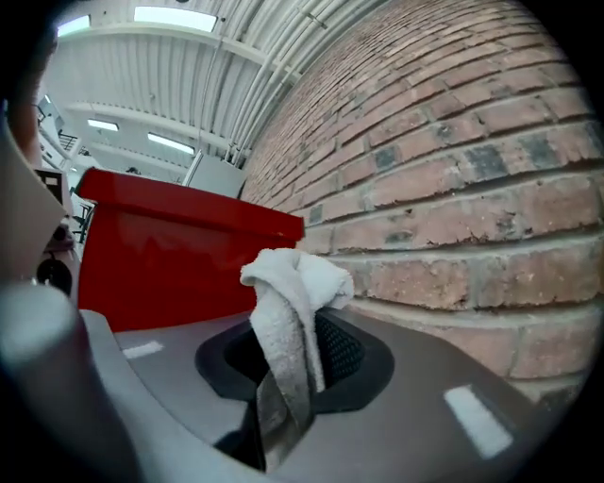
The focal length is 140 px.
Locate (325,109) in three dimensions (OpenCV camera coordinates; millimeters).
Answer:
(90, -448, 400)

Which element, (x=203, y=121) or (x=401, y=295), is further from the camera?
(x=203, y=121)

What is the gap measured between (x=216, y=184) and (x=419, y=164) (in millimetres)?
1661

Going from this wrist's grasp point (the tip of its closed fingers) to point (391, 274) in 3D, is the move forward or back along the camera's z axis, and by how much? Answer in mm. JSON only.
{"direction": "forward", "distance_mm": 41}

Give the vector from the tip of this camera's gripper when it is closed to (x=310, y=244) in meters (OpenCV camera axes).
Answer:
(0.028, -0.038, 0.180)

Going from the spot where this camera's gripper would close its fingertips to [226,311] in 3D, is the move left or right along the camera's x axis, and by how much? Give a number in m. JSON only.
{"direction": "left", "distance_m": 0.054}

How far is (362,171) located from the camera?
8.61 inches

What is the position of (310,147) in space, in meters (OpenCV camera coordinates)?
(0.033, -0.283, 0.407)

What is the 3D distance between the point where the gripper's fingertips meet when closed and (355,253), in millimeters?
129

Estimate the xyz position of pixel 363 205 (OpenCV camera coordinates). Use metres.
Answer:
(0.098, -0.049, 0.204)

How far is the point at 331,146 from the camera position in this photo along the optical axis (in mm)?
311

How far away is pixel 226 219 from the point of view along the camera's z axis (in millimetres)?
99

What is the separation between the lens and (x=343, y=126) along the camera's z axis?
0.952 ft

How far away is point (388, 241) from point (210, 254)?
0.618 feet

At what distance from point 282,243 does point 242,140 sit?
287.9 cm

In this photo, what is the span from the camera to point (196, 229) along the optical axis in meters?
0.093

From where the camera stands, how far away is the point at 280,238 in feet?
0.423

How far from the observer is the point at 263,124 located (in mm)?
1963

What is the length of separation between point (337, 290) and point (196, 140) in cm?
397.6

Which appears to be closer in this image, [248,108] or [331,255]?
[331,255]

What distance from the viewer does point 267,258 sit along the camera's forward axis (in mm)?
100

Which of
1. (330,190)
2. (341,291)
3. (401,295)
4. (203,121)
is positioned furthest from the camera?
(203,121)

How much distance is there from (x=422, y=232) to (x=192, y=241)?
217 mm

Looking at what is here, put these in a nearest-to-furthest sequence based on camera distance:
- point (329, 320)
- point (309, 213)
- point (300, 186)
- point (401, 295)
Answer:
point (329, 320), point (401, 295), point (309, 213), point (300, 186)

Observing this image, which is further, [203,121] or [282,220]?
[203,121]

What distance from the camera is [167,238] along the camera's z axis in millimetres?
81

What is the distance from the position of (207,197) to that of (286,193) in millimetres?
385
